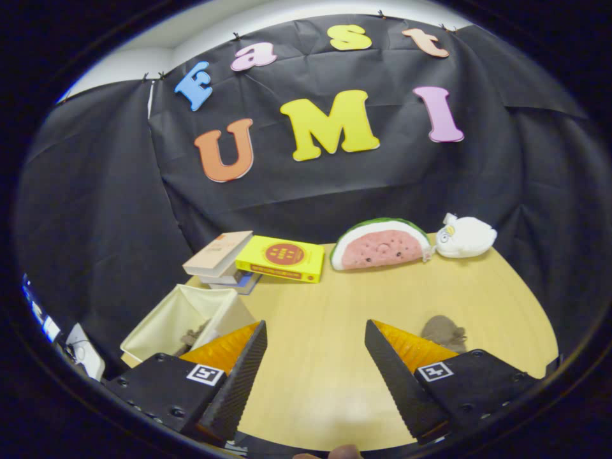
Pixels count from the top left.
What depth does the camera see the white plush toy @ <465, 236> at, in mm? Roughly is fine. 458 mm
Tell me the distance between the yellow book @ <282, 257> and the white plush toy @ <465, 236>. (in mm) Roughly is fine. 551 mm
Need depth of the spot at pixel <312, 138> from the camera. (in mm) Roughly is fine. 760 mm
Give me the depth of the spot at pixel <289, 188>. (in mm) Roughly is fine. 862 mm
Tell me the distance from the viewpoint to the watermelon cushion @ <382, 245>. (in mm) Roughly is fine. 543 mm
Which is more close to camera, the spot at pixel <155, 192> or the yellow book @ <282, 257>? the yellow book @ <282, 257>
Farther one, the spot at pixel <421, 315> or the spot at pixel <168, 282>? the spot at pixel <168, 282>
